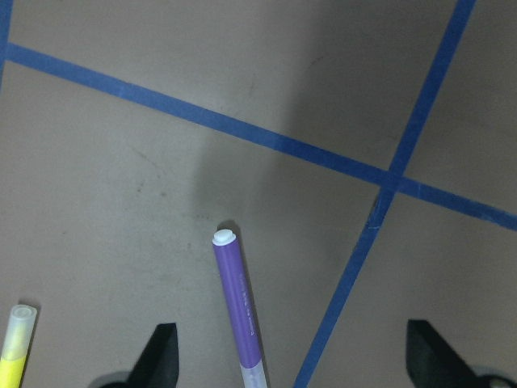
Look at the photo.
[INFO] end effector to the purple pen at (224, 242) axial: 7.3 cm.
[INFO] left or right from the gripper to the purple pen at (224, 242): Left.
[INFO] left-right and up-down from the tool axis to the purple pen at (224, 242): Left: 3.5 cm, up: 2.1 cm.
